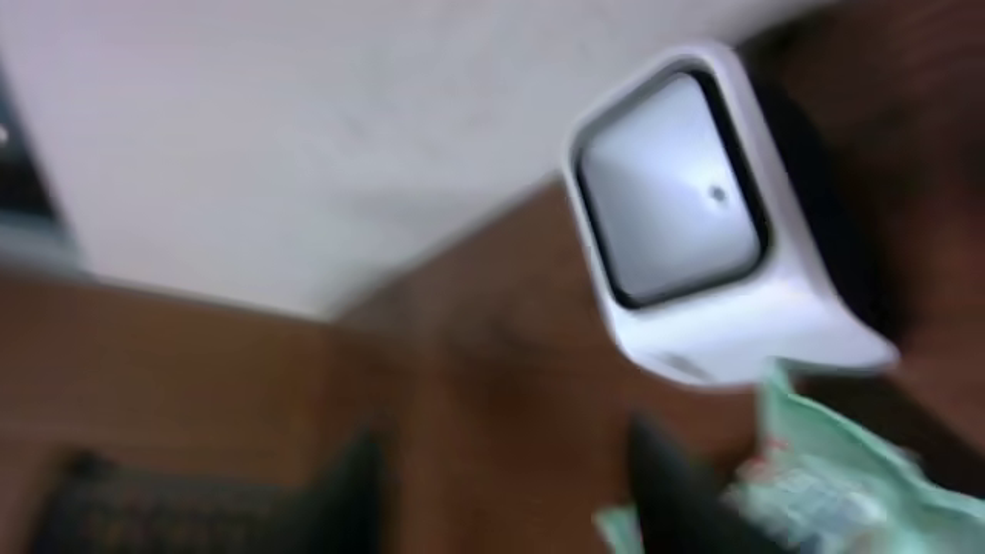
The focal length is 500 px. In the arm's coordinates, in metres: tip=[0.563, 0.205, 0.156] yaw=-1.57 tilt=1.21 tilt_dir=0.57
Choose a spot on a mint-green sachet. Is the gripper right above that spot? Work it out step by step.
Mint-green sachet: pixel (831, 485)
Spot straight below the gripper: (832, 492)
Gap right in the picture ≈ 0.001 m
Gap up in the picture ≈ 0.002 m
Picture right, in the arm's axes = (cos(yaw), sin(yaw)) = (cos(-1.57), sin(-1.57)) = (0.001, -1.000)
Picture up, in the arm's axes = (-sin(yaw), cos(yaw)) = (1.000, 0.001)
Move = gap right * picture right + gap up * picture up = 0.001 * (0.001, -1.000) + 0.002 * (1.000, 0.001) = (0.002, -0.001) m
Goal = tip + move = (0.563, 0.205) + (0.002, -0.001) = (0.565, 0.204) m
Distance to move = sqrt(0.002^2 + (-0.001)^2) = 0.002 m
Lined up (within 0.02 m)? 0.002 < 0.02, so yes
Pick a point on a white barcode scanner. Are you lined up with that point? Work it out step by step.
White barcode scanner: pixel (685, 217)
Spot straight below the gripper: (832, 492)
Gap right in the picture ≈ 0.001 m
Gap up in the picture ≈ 0.088 m
Picture right, in the arm's axes = (cos(yaw), sin(yaw)) = (cos(-1.57), sin(-1.57)) = (0.001, -1.000)
Picture up, in the arm's axes = (-sin(yaw), cos(yaw)) = (1.000, 0.001)
Move = gap right * picture right + gap up * picture up = 0.001 * (0.001, -1.000) + 0.088 * (1.000, 0.001) = (0.088, -0.001) m
Goal = tip + move = (0.563, 0.205) + (0.088, -0.001) = (0.651, 0.204) m
Distance to move = sqrt(0.088^2 + (-0.001)^2) = 0.088 m
Lined up (within 0.02 m)? 0.088 >= 0.02, so no
